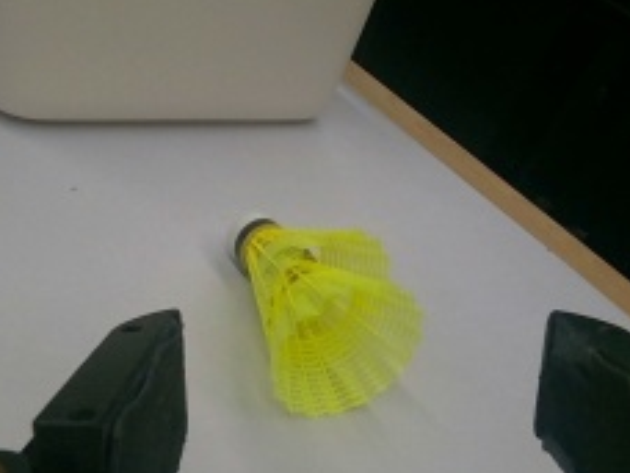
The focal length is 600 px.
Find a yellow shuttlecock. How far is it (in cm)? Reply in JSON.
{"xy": [338, 316], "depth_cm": 26.3}
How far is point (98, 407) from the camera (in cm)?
7.0
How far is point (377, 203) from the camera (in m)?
0.397
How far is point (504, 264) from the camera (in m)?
0.397
